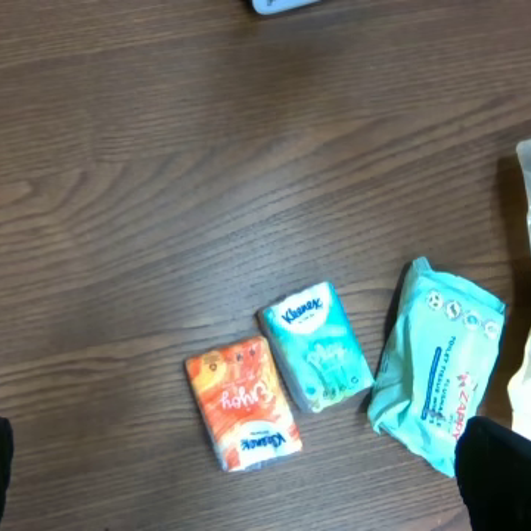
<question>State the distance between the gripper fingertips and the orange tissue pack at (x=233, y=373).</question>
<answer>20.0 centimetres.</answer>
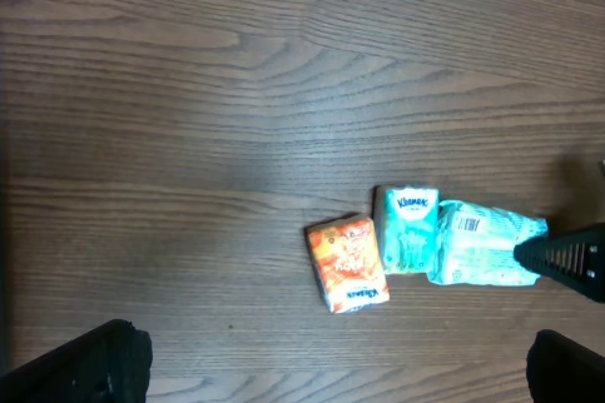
<question>State the distance between the gripper fingertips and the teal wipes pack at (x=405, y=215).</question>
<answer>25.0 centimetres.</answer>
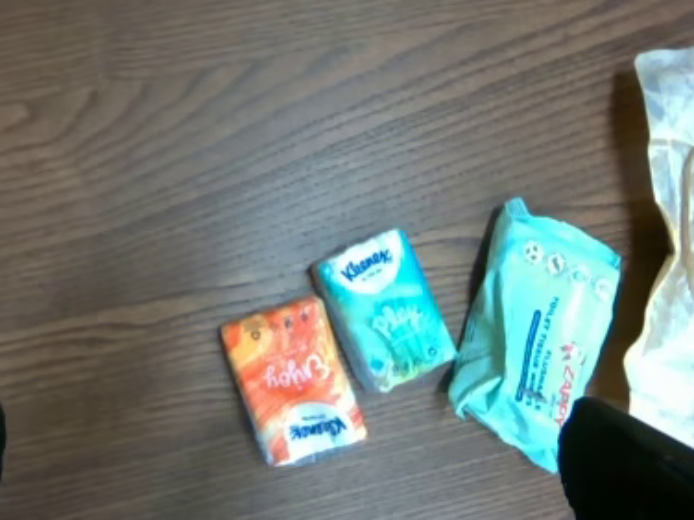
<question>State the distance between the gripper fingertips and the teal tissue pack at (x=371, y=281).</question>
<answer>21.3 centimetres.</answer>
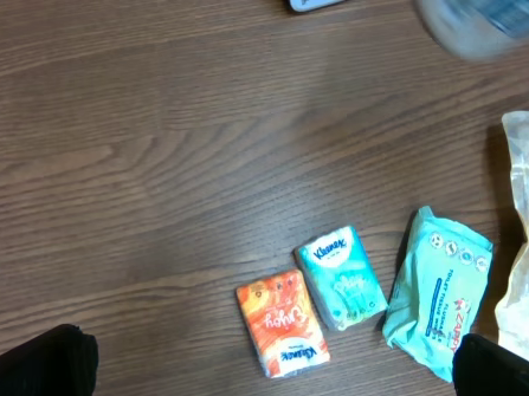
<question>State the distance between the gripper fingertips and the teal wipes pack at (x=440, y=283).</question>
<answer>25.9 centimetres.</answer>
